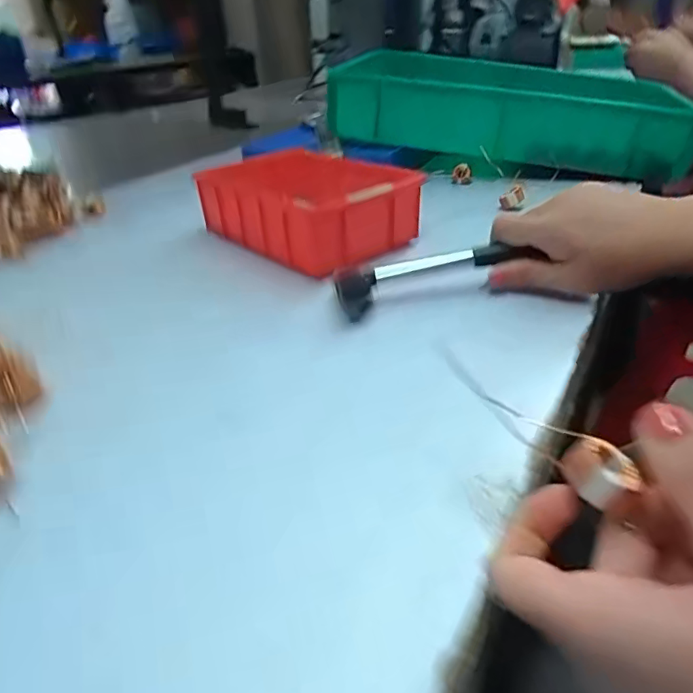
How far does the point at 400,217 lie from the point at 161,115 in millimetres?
1098

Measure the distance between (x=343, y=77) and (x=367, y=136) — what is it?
7.5cm

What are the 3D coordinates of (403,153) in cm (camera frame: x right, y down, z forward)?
(7.5, -25.3, 68.3)

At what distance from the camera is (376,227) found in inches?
17.18

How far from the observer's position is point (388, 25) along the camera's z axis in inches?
70.35

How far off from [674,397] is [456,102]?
1056 mm

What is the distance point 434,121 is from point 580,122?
179 millimetres

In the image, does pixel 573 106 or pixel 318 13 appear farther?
pixel 318 13

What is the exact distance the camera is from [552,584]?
0.160 meters

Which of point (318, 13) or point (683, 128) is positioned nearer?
point (683, 128)

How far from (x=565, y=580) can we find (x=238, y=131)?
1141 mm

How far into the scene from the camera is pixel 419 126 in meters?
0.682

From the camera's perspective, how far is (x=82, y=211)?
0.580 m

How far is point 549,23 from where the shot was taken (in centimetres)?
93.3

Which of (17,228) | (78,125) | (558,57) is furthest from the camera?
(78,125)

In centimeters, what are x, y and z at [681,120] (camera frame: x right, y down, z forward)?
(36.8, -24.8, 57.3)

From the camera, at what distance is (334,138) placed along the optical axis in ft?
2.129

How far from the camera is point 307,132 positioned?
0.749 meters

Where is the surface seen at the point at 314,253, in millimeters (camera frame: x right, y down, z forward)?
(-26, -76, 425)

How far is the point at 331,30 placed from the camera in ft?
4.742

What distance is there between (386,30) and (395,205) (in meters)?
1.687

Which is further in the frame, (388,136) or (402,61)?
(402,61)

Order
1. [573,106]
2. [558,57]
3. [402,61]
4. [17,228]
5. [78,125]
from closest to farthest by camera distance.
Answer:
[17,228] → [573,106] → [402,61] → [558,57] → [78,125]
